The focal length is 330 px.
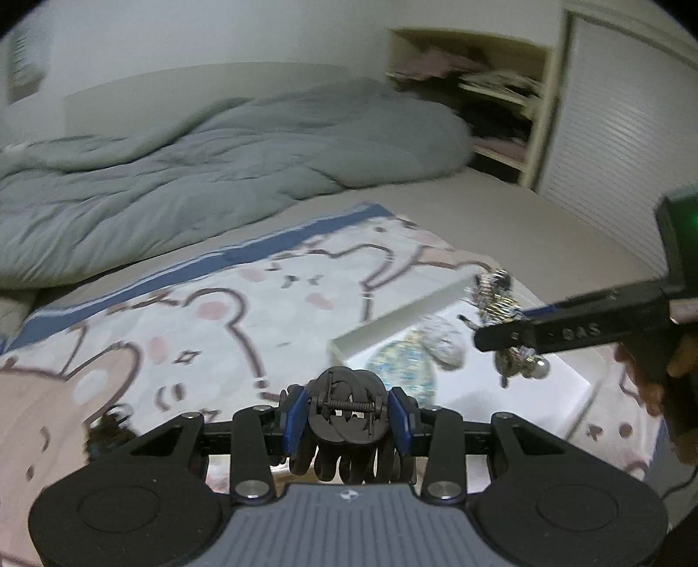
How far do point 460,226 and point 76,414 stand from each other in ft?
2.903

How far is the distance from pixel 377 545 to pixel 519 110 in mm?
1594

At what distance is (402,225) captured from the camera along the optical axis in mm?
704

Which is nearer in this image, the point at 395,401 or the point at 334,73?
the point at 395,401

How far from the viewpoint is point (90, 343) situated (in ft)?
1.260

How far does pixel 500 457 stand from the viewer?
0.076 metres

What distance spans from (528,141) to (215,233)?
1.252 meters

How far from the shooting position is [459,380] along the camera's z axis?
41.2 centimetres

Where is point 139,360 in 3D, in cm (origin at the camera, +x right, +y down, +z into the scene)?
(-28.9, 5.6, 38.3)

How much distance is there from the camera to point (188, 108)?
0.853 m

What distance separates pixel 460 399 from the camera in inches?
15.28

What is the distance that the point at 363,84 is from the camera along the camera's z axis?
106.0 cm

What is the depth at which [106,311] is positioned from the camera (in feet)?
1.383

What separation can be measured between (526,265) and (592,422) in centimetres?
43.6

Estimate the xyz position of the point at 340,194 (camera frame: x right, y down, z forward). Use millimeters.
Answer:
(-24, -349, 868)

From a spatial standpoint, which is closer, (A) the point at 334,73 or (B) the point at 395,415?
(B) the point at 395,415

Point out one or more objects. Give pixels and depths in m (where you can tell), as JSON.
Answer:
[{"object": "tray", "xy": [392, 327], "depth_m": 0.450}, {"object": "dark hair tie", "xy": [107, 429]}, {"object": "bear-print cloth", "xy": [217, 297], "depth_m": 0.491}, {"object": "floral pouch", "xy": [403, 362], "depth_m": 0.385}]

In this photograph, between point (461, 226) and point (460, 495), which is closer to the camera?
point (460, 495)
